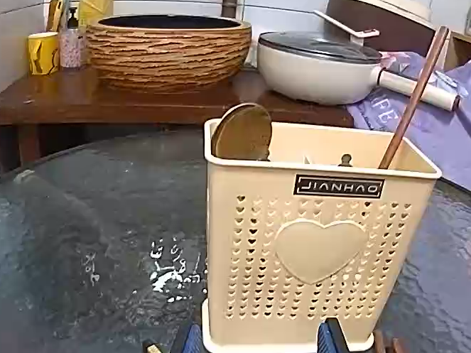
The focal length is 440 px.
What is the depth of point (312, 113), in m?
0.86
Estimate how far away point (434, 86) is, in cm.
83.1
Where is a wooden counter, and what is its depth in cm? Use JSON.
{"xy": [50, 100], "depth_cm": 80.6}
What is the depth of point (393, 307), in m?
0.38
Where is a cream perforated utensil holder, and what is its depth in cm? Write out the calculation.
Pixel: (320, 253)
Edges: (207, 237), (411, 240)
Size in the image = sqrt((411 - 207)^2 + (240 - 237)^2) = 204 px
True size: about 13.0 cm
Depth = focal length * true size / size in the image = 440 * 13.0 / 204 = 28.0 cm
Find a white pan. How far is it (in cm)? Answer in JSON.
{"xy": [320, 68], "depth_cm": 83.7}
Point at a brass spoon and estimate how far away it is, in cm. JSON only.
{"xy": [241, 143], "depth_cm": 27.8}
